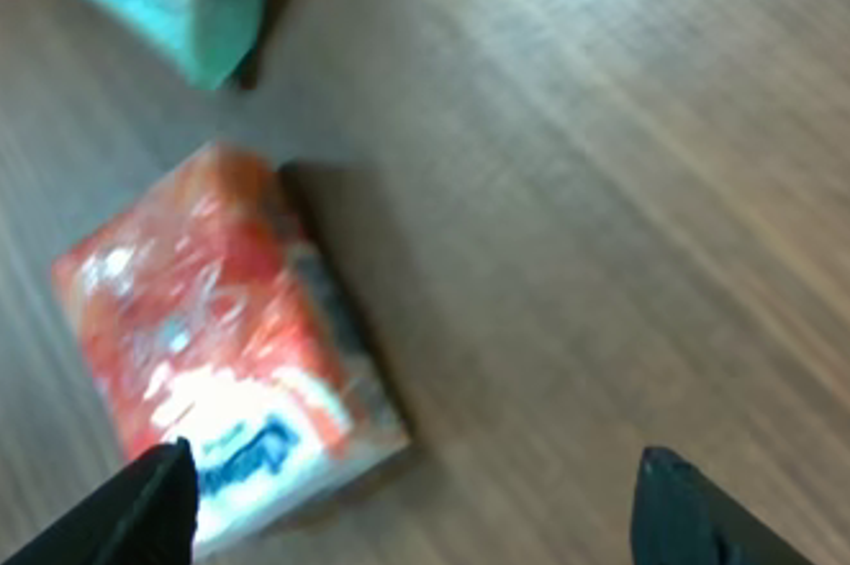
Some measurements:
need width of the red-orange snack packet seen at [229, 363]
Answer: 54 mm
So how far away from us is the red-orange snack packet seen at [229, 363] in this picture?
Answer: 162 mm
